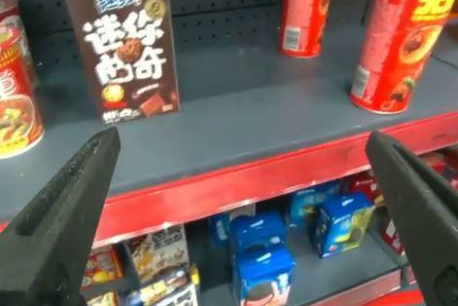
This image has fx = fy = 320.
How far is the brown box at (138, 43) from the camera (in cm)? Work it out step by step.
Real size ~ 9.4 cm
Opposite edges: (81, 52), (172, 38)
Apparent size = sqrt((172 - 81)**2 + (52 - 38)**2) = 92 px
Distance = focal length * real size / apparent size = 320 * 9.4 / 92 = 32.7 cm
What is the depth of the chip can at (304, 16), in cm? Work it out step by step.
Real size ~ 6.6 cm
Opposite edges: (283, 13), (326, 19)
Apparent size = sqrt((326 - 283)**2 + (19 - 13)**2) = 43 px
Distance = focal length * real size / apparent size = 320 * 6.6 / 43 = 49.1 cm
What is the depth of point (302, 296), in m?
0.651
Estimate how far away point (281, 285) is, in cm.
56.6
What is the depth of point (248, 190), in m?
0.338
